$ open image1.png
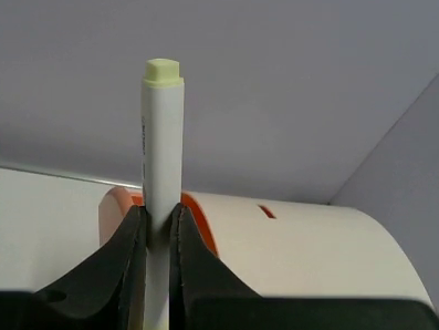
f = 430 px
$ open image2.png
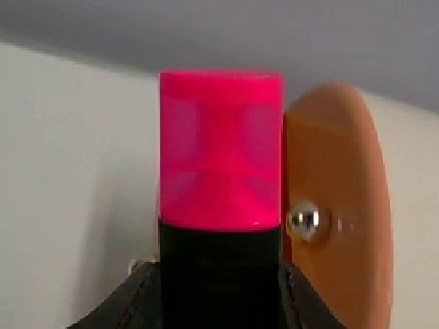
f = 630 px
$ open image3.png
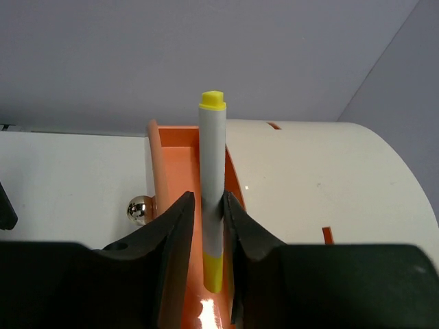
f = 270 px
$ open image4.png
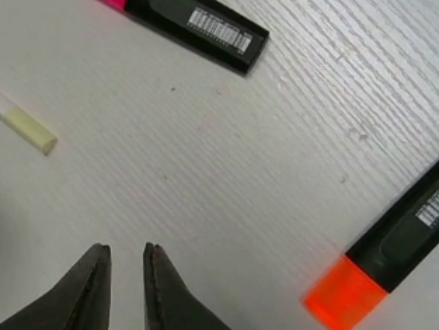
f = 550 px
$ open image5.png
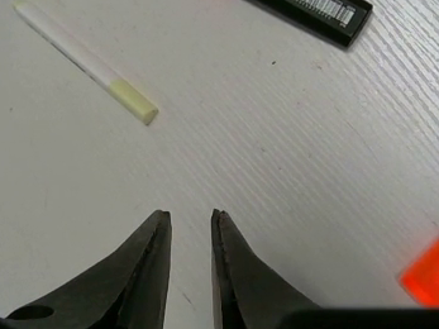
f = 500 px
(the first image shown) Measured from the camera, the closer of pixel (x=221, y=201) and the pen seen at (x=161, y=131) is the pen seen at (x=161, y=131).
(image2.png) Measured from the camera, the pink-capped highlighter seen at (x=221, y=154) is 13 cm away.
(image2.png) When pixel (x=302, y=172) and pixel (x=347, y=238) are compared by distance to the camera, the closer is pixel (x=347, y=238).
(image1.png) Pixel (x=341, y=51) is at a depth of 58 cm.
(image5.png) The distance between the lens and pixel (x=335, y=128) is 26 cm.
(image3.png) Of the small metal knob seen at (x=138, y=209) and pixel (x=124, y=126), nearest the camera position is the small metal knob seen at (x=138, y=209).
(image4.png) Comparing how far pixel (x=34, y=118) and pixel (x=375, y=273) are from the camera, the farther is pixel (x=34, y=118).
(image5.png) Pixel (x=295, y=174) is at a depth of 27 cm.
